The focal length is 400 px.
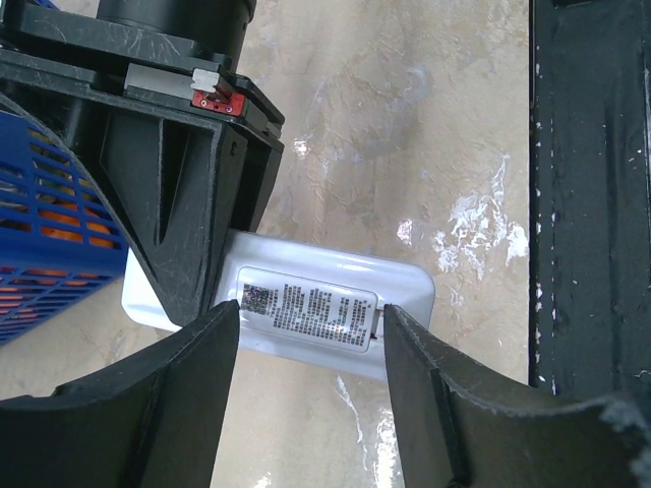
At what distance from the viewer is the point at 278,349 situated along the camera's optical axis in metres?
0.15

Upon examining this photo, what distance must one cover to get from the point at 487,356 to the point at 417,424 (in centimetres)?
17.9

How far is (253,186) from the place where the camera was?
7.05 inches

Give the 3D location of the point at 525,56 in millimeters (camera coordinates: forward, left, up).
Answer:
(279, -138, 136)

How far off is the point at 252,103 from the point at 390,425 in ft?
0.72

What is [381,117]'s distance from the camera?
0.31 metres

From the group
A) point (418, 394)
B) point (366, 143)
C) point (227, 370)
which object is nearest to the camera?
point (418, 394)

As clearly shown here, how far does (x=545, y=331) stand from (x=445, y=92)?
183 millimetres

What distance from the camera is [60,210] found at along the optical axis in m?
0.31

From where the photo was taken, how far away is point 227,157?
13.8 cm

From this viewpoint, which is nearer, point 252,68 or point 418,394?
point 418,394

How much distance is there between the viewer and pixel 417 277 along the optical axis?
144mm

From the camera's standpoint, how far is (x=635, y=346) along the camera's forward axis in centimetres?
21.9

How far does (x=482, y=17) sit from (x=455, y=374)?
30.6 centimetres

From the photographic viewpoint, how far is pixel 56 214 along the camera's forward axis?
1.019 ft

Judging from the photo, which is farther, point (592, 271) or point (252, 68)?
point (252, 68)

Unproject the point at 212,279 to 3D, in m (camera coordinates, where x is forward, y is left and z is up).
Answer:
(0.152, 0.046, -0.012)

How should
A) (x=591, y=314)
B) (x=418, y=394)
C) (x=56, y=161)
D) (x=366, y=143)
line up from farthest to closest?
(x=56, y=161)
(x=366, y=143)
(x=591, y=314)
(x=418, y=394)

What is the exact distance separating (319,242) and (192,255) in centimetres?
16.6

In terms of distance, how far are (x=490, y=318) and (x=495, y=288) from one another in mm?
20

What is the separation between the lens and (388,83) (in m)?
0.32

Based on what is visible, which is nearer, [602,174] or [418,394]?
[418,394]

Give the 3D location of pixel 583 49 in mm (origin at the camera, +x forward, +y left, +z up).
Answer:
(261, -167, 132)
